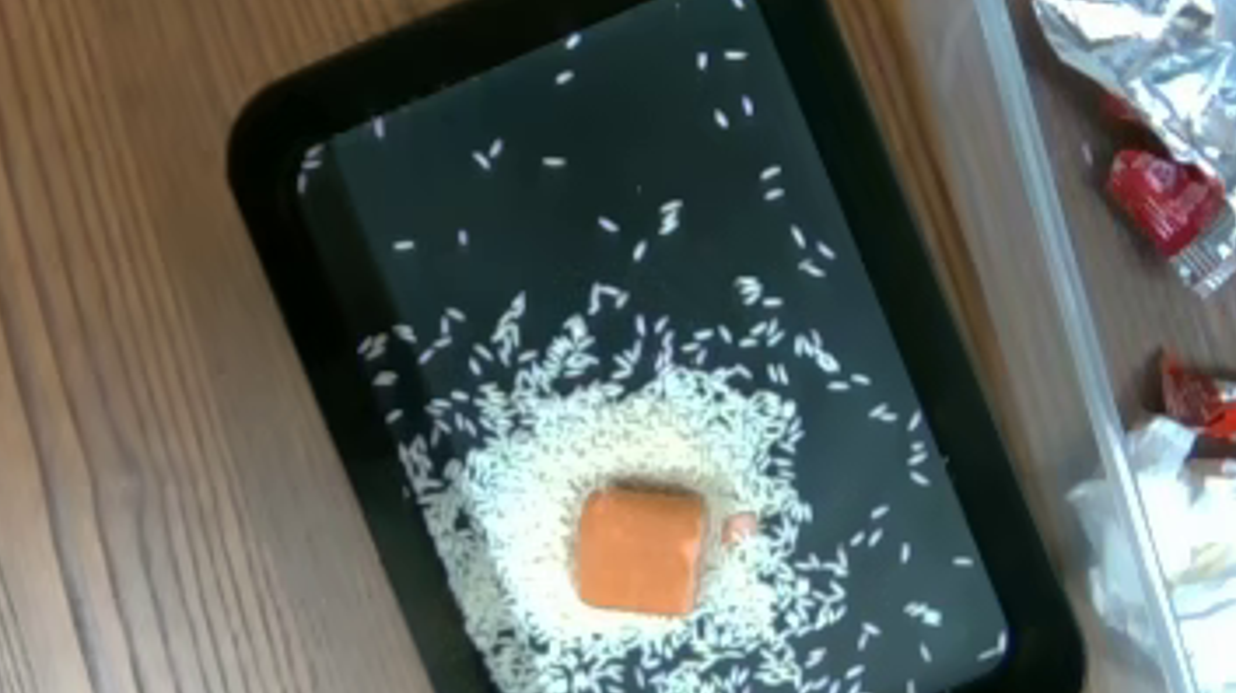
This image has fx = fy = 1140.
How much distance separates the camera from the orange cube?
14.0 inches.

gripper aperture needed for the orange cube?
1.6 inches.

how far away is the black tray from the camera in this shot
15.0 inches.

